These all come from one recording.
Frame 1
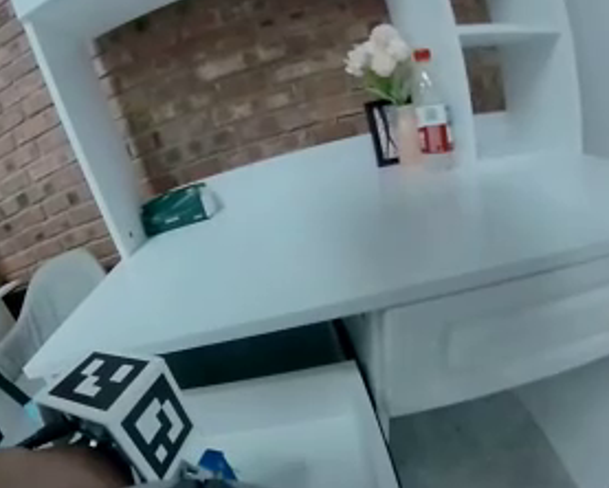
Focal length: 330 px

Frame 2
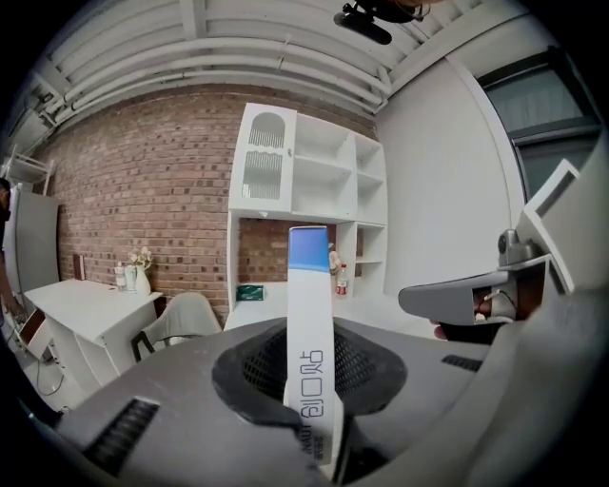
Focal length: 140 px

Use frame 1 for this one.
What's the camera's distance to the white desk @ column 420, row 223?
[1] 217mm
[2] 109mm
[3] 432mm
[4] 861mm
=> 3
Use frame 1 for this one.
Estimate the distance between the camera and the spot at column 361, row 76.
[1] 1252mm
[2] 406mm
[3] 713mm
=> 3
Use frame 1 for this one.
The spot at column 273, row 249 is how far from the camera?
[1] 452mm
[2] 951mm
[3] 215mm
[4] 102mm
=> 1
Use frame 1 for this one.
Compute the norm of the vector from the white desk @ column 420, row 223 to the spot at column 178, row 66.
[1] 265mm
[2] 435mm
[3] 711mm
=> 3
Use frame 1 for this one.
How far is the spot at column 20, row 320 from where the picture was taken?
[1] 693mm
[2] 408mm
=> 1
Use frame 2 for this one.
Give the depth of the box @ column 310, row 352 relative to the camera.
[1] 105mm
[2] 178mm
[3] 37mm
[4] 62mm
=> 4
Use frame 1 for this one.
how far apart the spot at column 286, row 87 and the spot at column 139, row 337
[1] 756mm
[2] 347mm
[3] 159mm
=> 1
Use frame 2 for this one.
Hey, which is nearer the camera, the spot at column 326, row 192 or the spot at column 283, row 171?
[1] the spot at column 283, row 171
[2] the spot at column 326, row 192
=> 1
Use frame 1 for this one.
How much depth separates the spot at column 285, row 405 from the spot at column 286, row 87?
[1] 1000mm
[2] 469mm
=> 2
